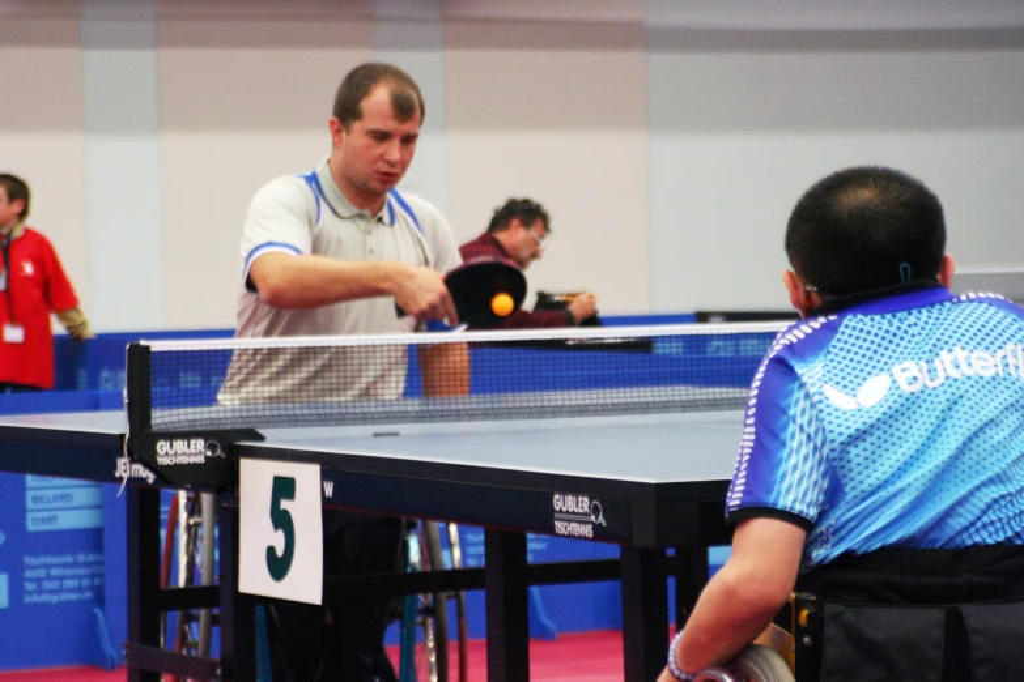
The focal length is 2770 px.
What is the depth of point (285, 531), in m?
4.114
